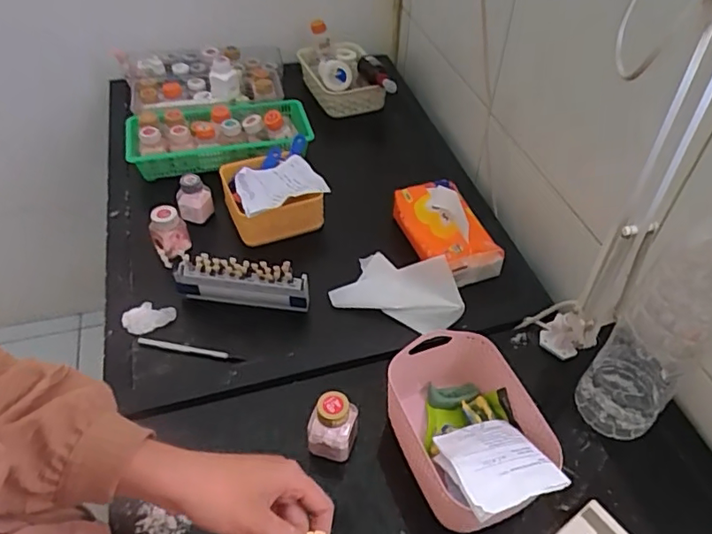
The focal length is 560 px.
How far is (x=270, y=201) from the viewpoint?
86.6 centimetres

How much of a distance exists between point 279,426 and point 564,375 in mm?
347

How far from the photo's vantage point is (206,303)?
827 mm

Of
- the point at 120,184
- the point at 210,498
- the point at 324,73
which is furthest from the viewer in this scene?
the point at 324,73

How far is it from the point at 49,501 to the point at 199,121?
80.7 centimetres

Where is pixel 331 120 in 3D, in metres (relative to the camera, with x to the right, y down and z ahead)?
(-0.055, -0.333, 1.281)

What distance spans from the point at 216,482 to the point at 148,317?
1.424ft

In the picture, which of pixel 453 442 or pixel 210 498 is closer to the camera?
pixel 210 498

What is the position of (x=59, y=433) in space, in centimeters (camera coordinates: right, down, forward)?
(-18.8, 10.6, 37.1)

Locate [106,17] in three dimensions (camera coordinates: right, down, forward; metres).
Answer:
(-0.615, -0.619, 1.433)

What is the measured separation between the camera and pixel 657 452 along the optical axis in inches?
24.43

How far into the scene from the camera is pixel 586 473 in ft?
2.184

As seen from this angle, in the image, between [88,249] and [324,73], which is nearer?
[88,249]

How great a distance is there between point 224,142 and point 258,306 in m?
0.381

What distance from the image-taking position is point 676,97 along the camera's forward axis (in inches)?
15.90

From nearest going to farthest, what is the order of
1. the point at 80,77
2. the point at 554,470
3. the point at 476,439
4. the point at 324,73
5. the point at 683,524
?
the point at 554,470
the point at 476,439
the point at 683,524
the point at 324,73
the point at 80,77

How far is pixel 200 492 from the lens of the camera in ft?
1.257

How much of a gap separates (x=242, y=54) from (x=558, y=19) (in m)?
0.833

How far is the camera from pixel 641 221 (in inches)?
19.05

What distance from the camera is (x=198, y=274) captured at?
30.68 inches

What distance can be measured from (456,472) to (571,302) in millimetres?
266

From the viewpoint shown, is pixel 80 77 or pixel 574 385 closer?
pixel 574 385

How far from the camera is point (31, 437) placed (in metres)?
0.360
